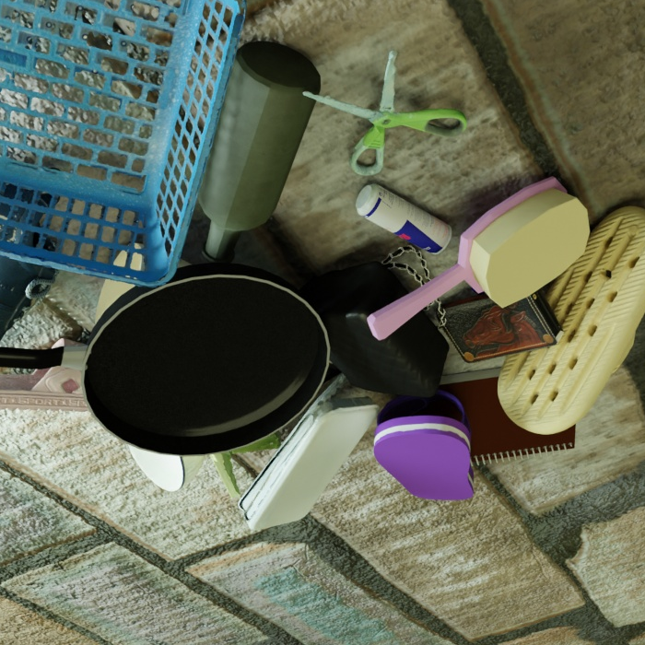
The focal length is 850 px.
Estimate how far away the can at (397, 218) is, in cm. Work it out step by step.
Edge pixels: (357, 194), (448, 244)
True size across the line of sight: about 9.8 cm
Size in pixels = sqrt((448 - 357)^2 + (244 - 194)^2) = 104 px
Distance = focal length * true size / size in pixels = 850 * 9.8 / 104 = 80.1 cm
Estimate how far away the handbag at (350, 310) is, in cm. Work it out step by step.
Edge pixels: (328, 271), (426, 396)
True size across the line of sight: about 16.4 cm
Size in pixels = sqrt((426 - 328)^2 + (396 - 271)^2) = 159 px
Distance = focal length * true size / size in pixels = 850 * 16.4 / 159 = 87.7 cm
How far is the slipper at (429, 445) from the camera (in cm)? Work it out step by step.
Edge pixels: (441, 390), (441, 500)
True size across the line of sight: about 12.9 cm
Size in pixels = 500 - 390 = 110 px
Distance = focal length * true size / size in pixels = 850 * 12.9 / 110 = 99.7 cm
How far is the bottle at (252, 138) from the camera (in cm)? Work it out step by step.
Edge pixels: (287, 45), (215, 260)
True size across the line of sight: about 19.3 cm
Size in pixels = sqrt((287 - 215)^2 + (260 - 45)^2) = 227 px
Distance = focal length * true size / size in pixels = 850 * 19.3 / 227 = 72.3 cm
